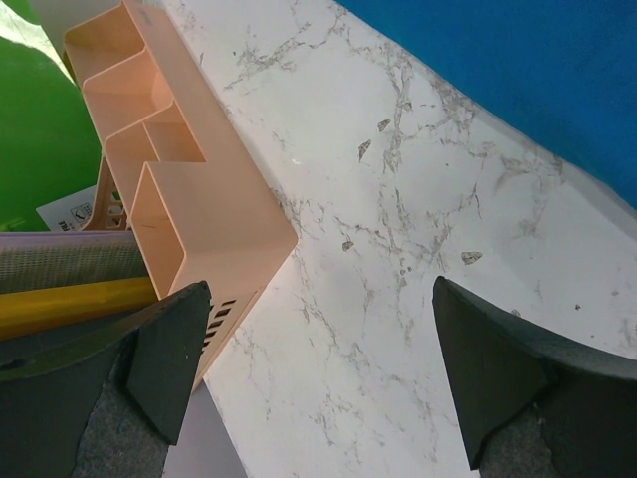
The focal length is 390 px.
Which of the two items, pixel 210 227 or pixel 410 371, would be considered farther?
pixel 210 227

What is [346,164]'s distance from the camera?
25.1 cm

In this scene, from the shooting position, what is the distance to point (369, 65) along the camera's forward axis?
22.9 centimetres

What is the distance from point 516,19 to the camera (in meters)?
0.164

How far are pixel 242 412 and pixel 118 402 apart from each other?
343 mm

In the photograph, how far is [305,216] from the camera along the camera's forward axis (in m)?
0.287

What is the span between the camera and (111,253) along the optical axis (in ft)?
0.981

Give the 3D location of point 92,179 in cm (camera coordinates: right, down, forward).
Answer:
(-24.1, -6.3, 40.2)

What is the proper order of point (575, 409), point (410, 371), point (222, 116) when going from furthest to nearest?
point (222, 116) → point (410, 371) → point (575, 409)

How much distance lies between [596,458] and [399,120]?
0.610 ft

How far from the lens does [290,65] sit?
280mm

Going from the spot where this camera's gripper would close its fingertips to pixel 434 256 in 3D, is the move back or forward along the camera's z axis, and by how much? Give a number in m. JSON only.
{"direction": "forward", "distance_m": 0.063}

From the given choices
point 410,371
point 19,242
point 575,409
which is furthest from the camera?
point 19,242

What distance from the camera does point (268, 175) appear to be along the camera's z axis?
1.032 feet

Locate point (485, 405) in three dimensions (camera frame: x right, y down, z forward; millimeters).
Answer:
(42, 43, 101)

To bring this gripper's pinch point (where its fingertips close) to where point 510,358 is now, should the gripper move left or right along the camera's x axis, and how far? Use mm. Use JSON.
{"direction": "right", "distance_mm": 44}

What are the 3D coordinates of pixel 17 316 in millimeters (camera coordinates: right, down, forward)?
(-187, 46, 235)

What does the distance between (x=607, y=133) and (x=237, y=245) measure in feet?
0.679

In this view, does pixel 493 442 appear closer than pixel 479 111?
Yes

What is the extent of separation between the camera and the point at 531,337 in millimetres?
88

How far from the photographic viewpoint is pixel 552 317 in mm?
171

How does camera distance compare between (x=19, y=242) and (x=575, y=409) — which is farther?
(x=19, y=242)

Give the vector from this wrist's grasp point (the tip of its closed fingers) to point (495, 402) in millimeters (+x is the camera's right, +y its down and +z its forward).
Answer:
(44, 22, -54)

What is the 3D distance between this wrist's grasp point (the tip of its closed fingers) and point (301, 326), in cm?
16.5

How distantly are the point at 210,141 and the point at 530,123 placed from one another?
235 mm

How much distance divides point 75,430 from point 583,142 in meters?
0.185

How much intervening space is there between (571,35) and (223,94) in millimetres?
281
